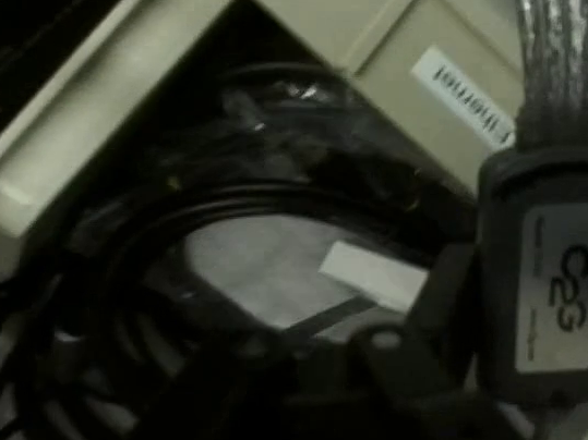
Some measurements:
Of the point at column 421, row 73 and the point at column 200, row 124, which sits deeper in the scene? Return JSON.
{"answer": "point at column 200, row 124"}

What's the depth to the point at column 190, row 245 in cm? Return JSON.
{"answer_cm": 37.4}

Is the point at column 315, row 188 located more distant from the camera compared to the point at column 440, row 77? Return JSON.
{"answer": true}

How far away does the point at column 150, row 228 sit from the point where this was shot in cm? Return JSON.
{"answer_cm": 34.8}

Check: the point at column 214, row 319 nearer than 20 cm to camera? Return JSON.
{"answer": false}

If I drew a straight line from the point at column 315, row 188 to the point at column 190, row 245, how long would it be in cm? Return JSON.
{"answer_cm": 6.9}

What's the 3D distance the point at column 440, row 77 to the point at column 421, row 73 in cm? Return JSON.
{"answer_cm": 0.7}

